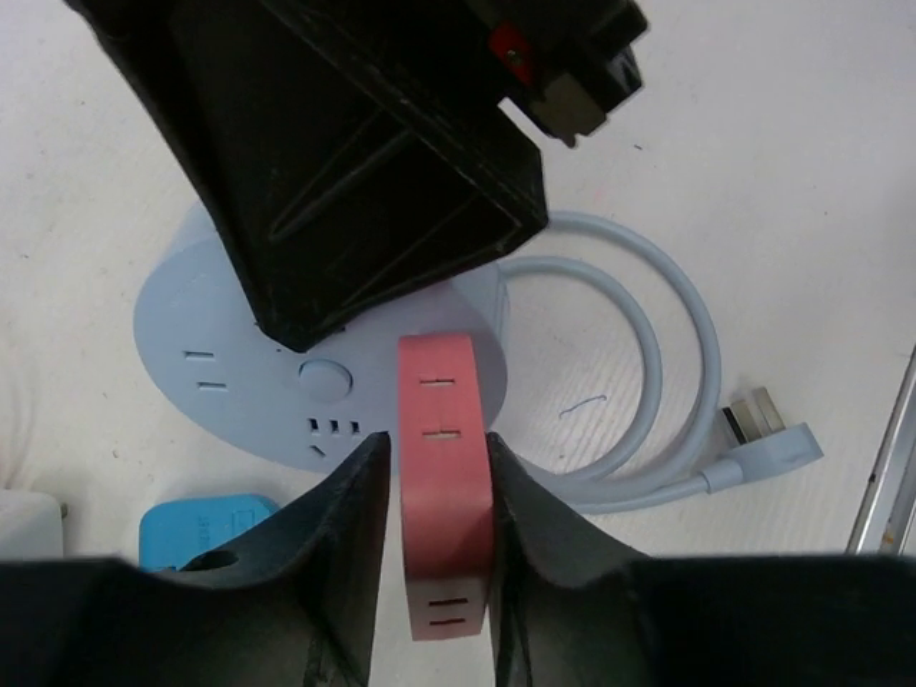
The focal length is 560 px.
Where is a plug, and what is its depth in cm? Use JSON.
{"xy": [770, 450], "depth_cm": 23.1}
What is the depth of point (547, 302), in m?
0.26
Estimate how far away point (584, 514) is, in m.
0.25
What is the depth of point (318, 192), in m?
0.10
